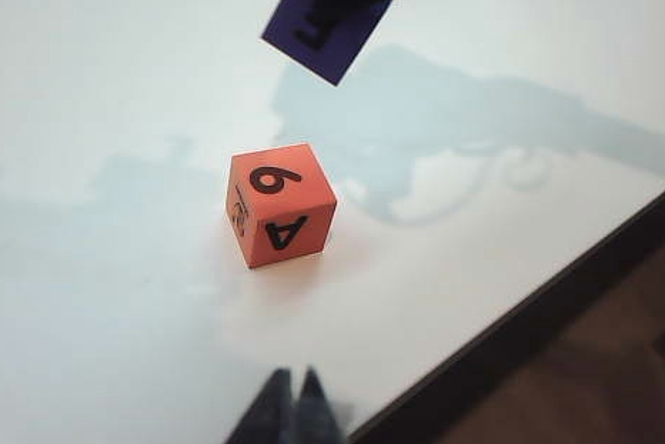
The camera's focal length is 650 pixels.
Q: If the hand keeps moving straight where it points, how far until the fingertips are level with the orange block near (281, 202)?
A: 25 centimeters ahead.
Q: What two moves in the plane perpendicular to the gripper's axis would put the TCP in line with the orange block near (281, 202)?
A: It's 4 centimeters left and 14 centimeters down.
